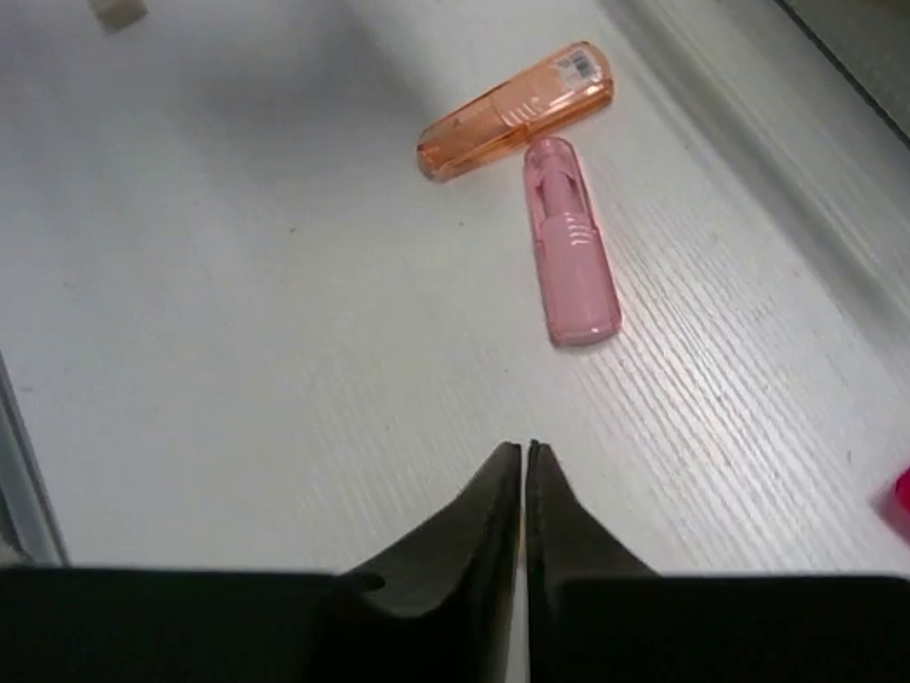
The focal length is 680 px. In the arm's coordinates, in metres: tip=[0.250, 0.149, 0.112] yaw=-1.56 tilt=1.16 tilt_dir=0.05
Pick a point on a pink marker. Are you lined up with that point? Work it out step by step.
Pink marker: pixel (574, 271)
Going straight down, the gripper lands at: (562, 503)
Gap right in the picture ≈ 0.006 m
Gap up in the picture ≈ 0.084 m
Picture right, in the arm's axes = (cos(yaw), sin(yaw)) = (cos(-1.56), sin(-1.56)) = (0.011, -1.000)
Picture up, in the arm's axes = (-sin(yaw), cos(yaw)) = (1.000, 0.011)
Move = gap right × picture right + gap up × picture up = 0.006 × (0.011, -1.000) + 0.084 × (1.000, 0.011) = (0.084, -0.005) m
Goal = tip + move = (0.250, 0.149) + (0.084, -0.005) = (0.334, 0.144) m
Distance to move = √(0.084² + (-0.005)²) = 0.084 m
Lined up (within 0.02 m)? 0.084 ≥ 0.02, so no
